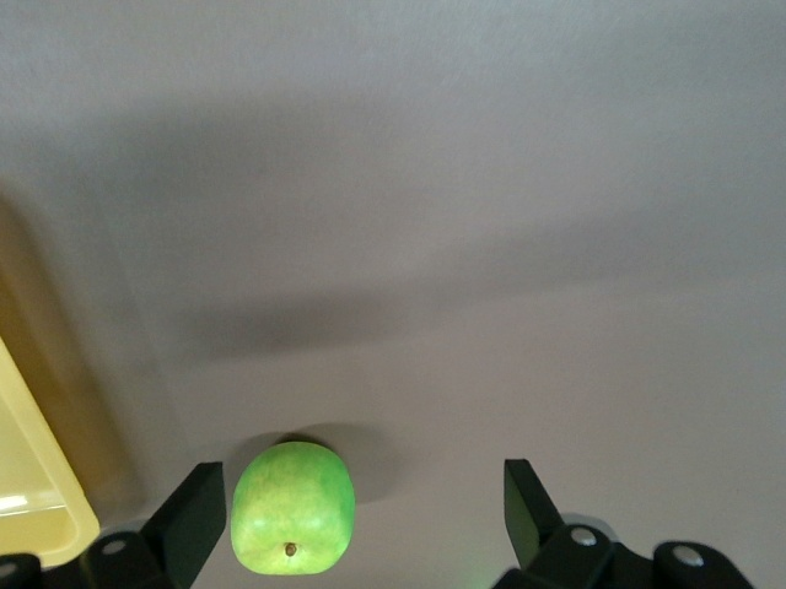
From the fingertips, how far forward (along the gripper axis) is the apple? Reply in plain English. 10.5 centimeters from the fingertips.
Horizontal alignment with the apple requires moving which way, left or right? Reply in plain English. The answer is left.
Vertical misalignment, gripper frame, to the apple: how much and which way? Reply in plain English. Target offset 7.4 centimeters down.
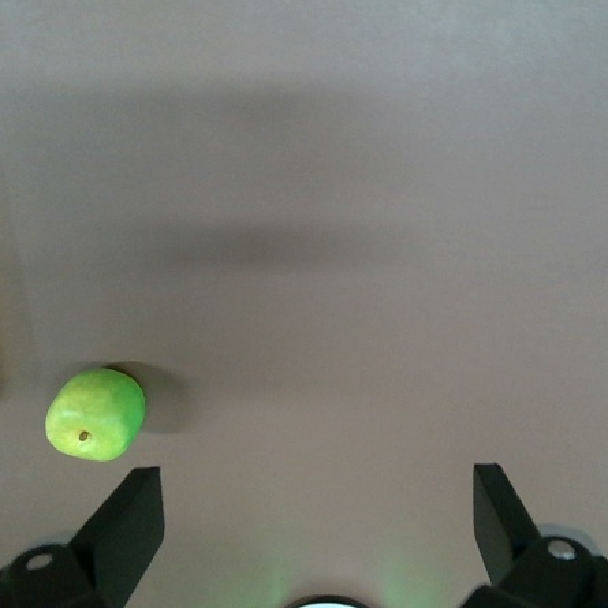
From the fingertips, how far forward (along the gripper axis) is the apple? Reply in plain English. 27.8 centimeters from the fingertips.
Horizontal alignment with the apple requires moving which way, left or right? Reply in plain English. The answer is left.
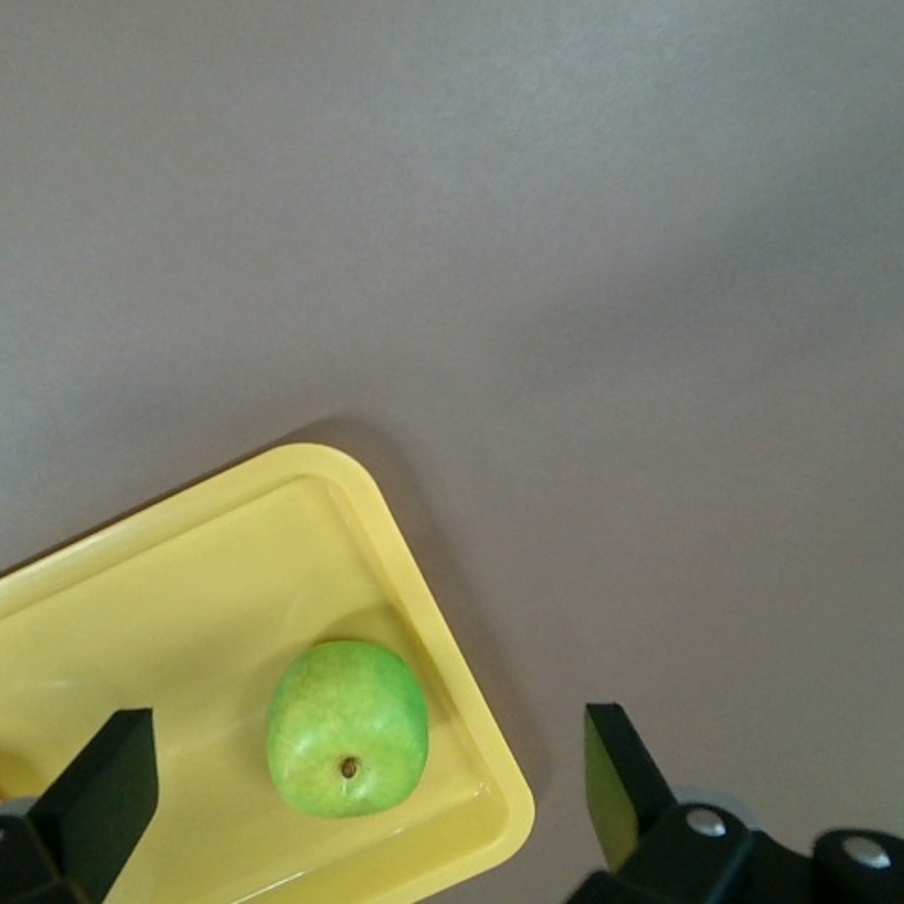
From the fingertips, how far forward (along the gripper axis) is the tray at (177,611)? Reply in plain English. 20.5 centimeters from the fingertips.
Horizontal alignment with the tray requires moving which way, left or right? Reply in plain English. The answer is left.
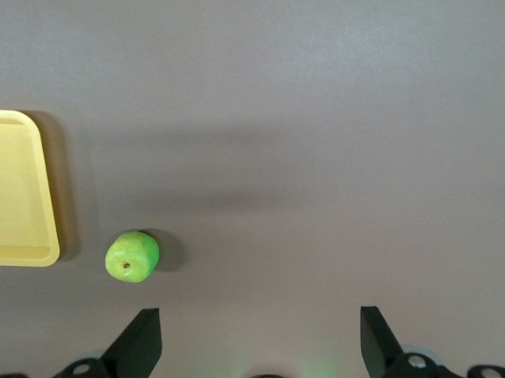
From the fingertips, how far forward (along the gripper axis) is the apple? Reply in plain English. 35.8 centimeters from the fingertips.
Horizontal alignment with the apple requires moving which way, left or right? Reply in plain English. The answer is left.
